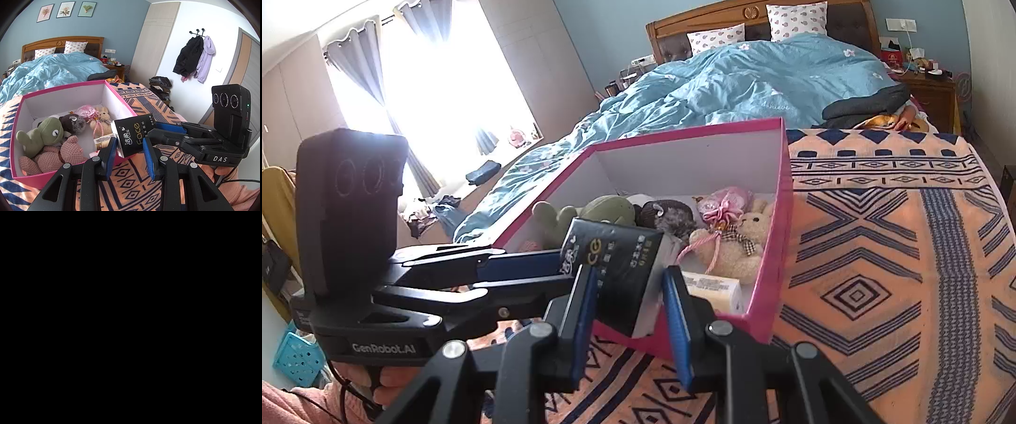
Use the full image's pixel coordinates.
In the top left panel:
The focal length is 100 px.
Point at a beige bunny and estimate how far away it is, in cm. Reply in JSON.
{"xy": [100, 120], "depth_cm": 27.6}
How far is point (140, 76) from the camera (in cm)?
216.2
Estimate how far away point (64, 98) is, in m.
0.264
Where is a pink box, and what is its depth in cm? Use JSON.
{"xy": [61, 88], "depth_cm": 23.8}
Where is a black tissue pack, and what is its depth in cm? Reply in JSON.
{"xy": [133, 136], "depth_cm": 11.7}
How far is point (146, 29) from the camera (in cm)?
162.9
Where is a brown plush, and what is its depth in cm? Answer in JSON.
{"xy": [73, 123], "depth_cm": 21.8}
